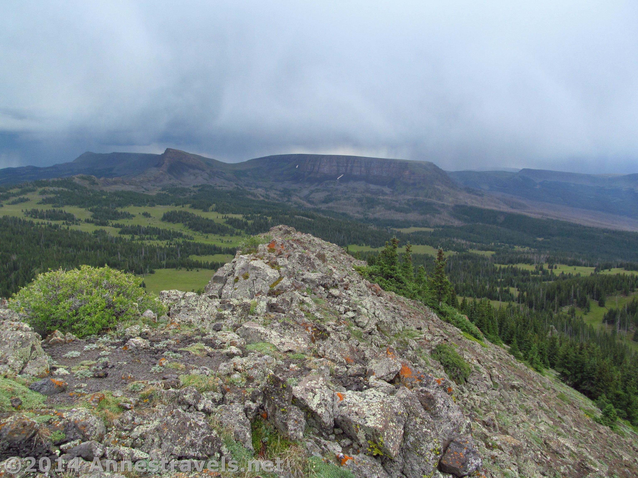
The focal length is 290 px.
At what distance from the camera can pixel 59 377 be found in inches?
449

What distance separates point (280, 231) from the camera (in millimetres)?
73312

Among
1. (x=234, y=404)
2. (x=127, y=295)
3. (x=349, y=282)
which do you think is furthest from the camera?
(x=349, y=282)

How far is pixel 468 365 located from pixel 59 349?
1304 inches

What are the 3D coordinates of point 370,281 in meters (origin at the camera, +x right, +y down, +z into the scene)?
(9.11, 7.54, 51.34)

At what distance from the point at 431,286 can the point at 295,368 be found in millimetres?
60556

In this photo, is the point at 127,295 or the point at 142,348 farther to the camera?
the point at 127,295

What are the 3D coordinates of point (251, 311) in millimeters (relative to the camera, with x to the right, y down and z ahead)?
(-5189, 5622, 22562)

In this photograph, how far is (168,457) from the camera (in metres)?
8.21

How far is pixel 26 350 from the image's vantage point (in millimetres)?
12086

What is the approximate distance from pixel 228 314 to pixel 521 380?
38.4 meters

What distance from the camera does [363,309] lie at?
28.4 metres

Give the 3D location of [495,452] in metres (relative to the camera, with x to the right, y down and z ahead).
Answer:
(9.85, 11.96, 16.33)

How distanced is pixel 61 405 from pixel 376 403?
1077 centimetres

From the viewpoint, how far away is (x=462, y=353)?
33.4m

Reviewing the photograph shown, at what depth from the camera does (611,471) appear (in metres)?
26.6

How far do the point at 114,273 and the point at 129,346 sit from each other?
9.28 m

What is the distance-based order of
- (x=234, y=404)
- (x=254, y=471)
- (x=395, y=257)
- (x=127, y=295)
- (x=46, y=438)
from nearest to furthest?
(x=46, y=438) < (x=254, y=471) < (x=234, y=404) < (x=127, y=295) < (x=395, y=257)

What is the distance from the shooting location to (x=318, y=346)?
1855 cm

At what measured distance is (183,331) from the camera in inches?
727

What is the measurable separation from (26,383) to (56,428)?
14.4ft

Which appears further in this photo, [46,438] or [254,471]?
[254,471]
